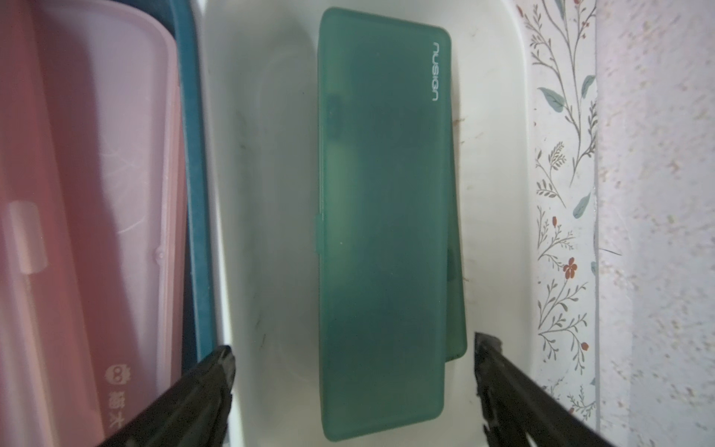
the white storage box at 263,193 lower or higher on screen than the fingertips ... higher
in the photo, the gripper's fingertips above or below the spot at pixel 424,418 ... above
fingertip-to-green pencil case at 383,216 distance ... 6.7 cm
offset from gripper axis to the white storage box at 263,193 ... 5.7 cm left, then 3.3 cm up
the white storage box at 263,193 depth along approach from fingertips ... 8.0 cm
